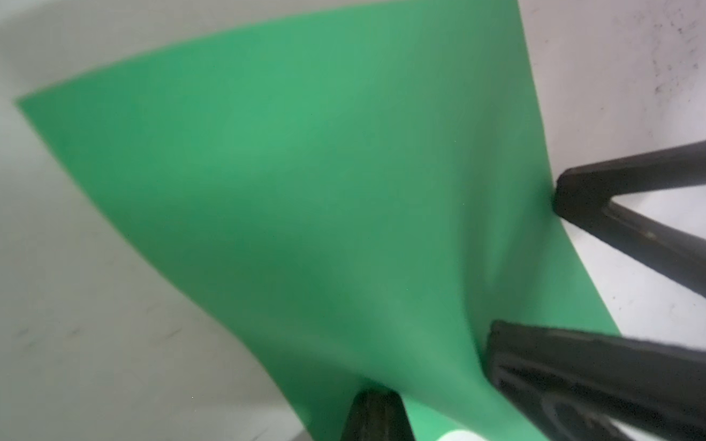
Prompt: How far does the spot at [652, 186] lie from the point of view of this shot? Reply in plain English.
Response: About 90 mm.

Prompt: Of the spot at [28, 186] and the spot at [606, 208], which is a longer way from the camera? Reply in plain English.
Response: The spot at [606, 208] is further.

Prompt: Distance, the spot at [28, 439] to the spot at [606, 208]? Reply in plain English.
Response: Straight line: 147 mm.

